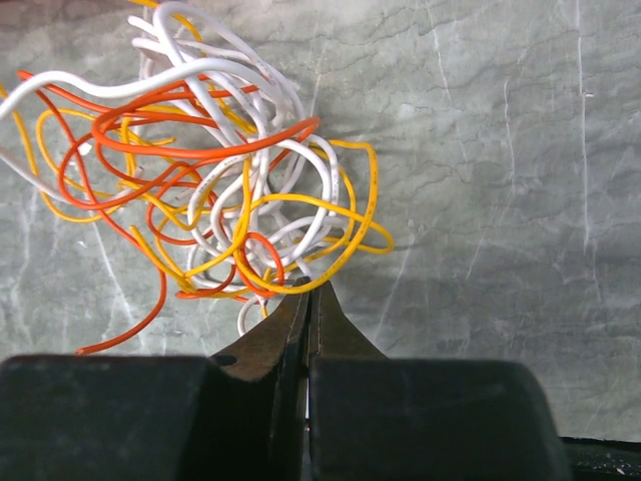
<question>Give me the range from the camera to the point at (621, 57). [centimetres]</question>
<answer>about 12.2 cm</answer>
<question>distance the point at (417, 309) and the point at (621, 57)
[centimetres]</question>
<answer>about 10.8 cm</answer>
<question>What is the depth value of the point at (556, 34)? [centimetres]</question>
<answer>about 12.4 cm</answer>
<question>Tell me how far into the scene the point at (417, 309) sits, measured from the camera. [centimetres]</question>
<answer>about 15.8 cm</answer>
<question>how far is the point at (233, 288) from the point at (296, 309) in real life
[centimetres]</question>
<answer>about 6.5 cm</answer>
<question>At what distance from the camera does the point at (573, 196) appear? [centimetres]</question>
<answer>about 13.5 cm</answer>
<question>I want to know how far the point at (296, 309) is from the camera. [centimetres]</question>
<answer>about 10.8 cm</answer>
